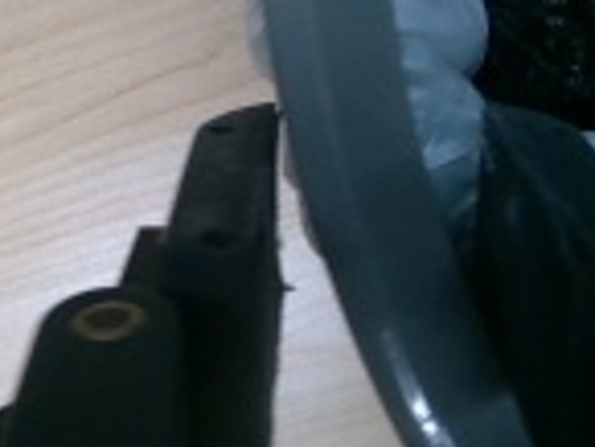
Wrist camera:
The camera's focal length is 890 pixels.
Prompt: How far apart are the spot at [157, 30] and the spot at [129, 71] in real space, point to point (millimeters)? Reply in plain English.
Response: approx 21 mm

Prompt: How distant is the spot at [92, 276] from the spot at [10, 38] (millimeters)? Reply in plain English.
Response: Straight line: 106 mm.

Prompt: How far is the spot at [71, 198] to the spot at [100, 112] (millimeters)? Reply in plain English.
Response: Close to 39 mm.

